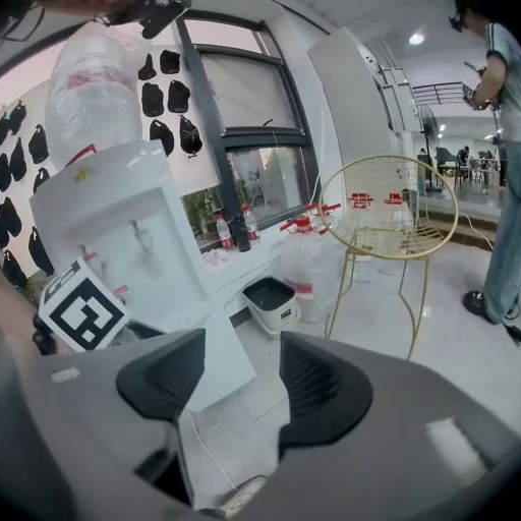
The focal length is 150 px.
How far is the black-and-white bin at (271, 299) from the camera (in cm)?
79.2
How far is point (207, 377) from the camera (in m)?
0.431
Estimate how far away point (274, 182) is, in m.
1.233
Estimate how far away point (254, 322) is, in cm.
86.3
